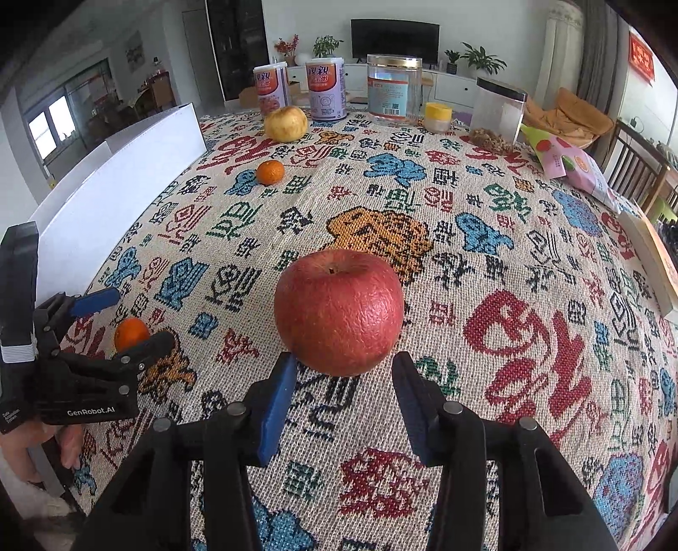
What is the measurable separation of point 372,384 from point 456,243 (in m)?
0.135

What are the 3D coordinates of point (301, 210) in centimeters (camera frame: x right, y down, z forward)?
(-3.8, -7.5, 23.1)

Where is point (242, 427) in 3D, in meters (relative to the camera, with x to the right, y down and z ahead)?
(-0.030, 0.041, 0.067)

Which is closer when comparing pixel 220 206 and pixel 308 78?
pixel 220 206

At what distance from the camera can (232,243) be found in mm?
213

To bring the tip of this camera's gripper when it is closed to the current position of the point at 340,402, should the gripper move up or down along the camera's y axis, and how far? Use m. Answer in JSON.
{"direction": "down", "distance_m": 0.024}

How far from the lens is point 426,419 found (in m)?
0.071

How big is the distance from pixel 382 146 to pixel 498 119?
0.642ft

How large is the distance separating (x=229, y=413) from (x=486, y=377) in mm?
140

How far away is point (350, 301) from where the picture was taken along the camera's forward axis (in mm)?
107

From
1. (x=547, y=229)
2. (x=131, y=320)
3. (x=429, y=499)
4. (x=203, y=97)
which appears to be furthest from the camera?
(x=203, y=97)

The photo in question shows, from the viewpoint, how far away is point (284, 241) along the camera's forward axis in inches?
8.16

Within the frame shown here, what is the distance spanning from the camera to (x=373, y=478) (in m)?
0.109

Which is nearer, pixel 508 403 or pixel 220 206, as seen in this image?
pixel 508 403

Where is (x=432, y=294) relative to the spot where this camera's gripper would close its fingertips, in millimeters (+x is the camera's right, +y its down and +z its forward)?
(61, -35, 44)

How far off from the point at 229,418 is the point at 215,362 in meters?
0.094

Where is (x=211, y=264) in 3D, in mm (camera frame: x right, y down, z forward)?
(-111, -23, 199)

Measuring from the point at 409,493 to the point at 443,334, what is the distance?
0.098 metres

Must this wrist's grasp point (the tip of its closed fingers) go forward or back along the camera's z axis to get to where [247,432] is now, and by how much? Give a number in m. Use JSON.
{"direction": "back", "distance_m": 0.063}

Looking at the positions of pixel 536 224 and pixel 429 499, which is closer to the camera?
pixel 429 499

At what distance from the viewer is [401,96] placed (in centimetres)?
31.1

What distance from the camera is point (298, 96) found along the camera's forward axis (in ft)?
6.981

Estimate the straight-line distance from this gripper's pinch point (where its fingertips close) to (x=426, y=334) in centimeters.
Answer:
5.9

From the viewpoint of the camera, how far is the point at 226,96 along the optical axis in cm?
235.0

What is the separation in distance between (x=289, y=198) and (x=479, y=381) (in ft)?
0.743

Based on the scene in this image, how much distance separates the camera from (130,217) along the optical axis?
0.245 meters

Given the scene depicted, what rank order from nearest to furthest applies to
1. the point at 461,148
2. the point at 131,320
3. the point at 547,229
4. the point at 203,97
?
the point at 131,320, the point at 547,229, the point at 461,148, the point at 203,97
